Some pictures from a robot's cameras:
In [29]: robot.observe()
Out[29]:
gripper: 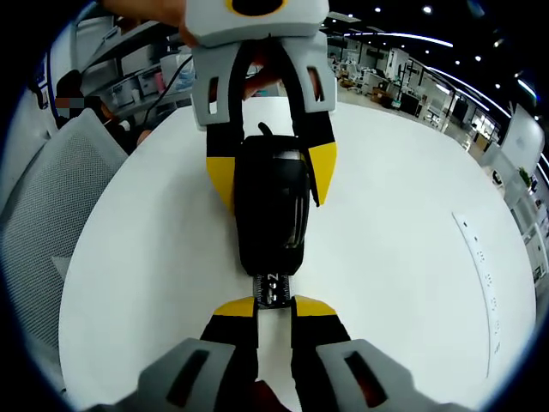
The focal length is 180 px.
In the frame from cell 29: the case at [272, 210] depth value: 10 centimeters
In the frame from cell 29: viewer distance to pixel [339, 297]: 13 centimeters
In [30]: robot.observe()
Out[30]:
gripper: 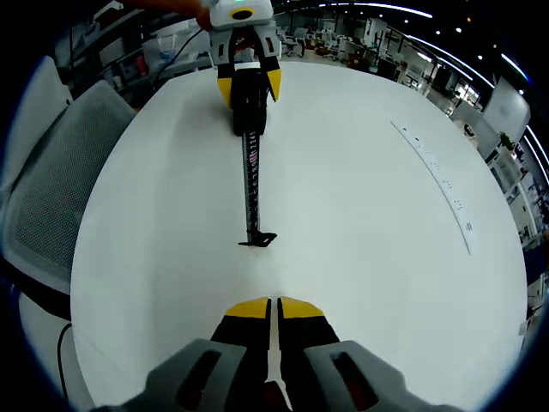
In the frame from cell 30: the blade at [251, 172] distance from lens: 19 centimeters
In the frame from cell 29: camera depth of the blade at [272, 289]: 12 centimeters
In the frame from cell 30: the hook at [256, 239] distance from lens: 15 centimeters
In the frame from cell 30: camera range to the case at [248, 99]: 19 centimeters
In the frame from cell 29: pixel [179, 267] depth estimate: 14 centimeters
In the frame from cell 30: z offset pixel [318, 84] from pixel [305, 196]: 18 centimeters
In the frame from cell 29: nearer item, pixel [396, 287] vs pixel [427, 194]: pixel [396, 287]
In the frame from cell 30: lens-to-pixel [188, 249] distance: 15 centimeters
